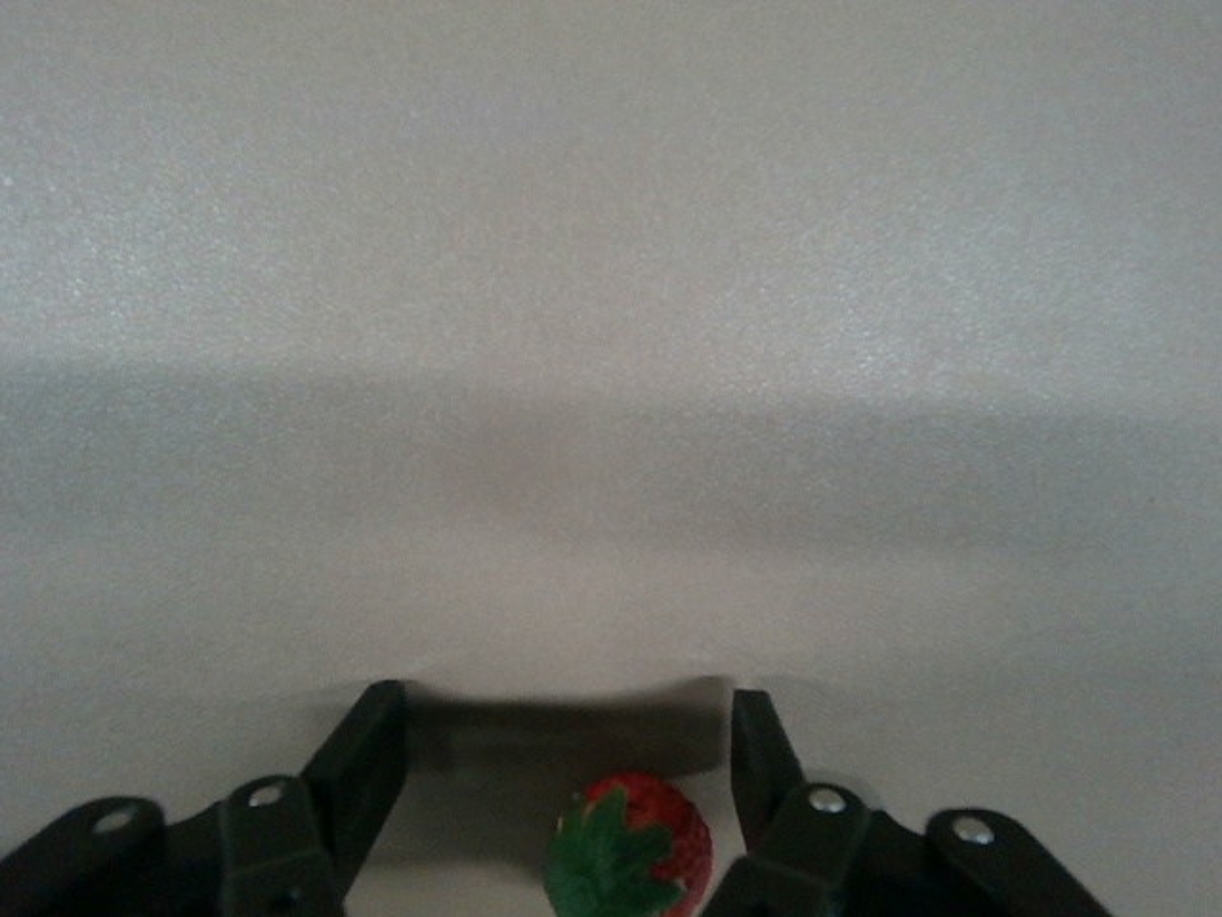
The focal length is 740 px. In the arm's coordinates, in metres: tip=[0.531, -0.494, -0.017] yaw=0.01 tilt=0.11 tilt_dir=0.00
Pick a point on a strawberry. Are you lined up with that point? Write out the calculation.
Strawberry: at (631, 853)
Where the gripper would land: (570, 746)
Gap right in the picture: about 0.010 m
Gap up in the picture: about -0.005 m
Picture right, in the arm's axes = (cos(yaw), sin(yaw)) = (cos(0.01), sin(0.01)) = (1.000, 0.010)
Picture up, in the arm's axes = (-sin(yaw), cos(yaw)) = (-0.010, 1.000)
Move = gap right * picture right + gap up * picture up = 0.010 * (1.000, 0.010) + (-0.005) * (-0.010, 1.000) = (0.010, -0.005) m
New position = tip + move = (0.531, -0.494) + (0.010, -0.005) = (0.541, -0.499) m
Length of the move = sqrt(0.010^2 + (-0.005)^2) = 0.011 m
Lined up (within 0.02 m)? 0.011 < 0.02, so yes
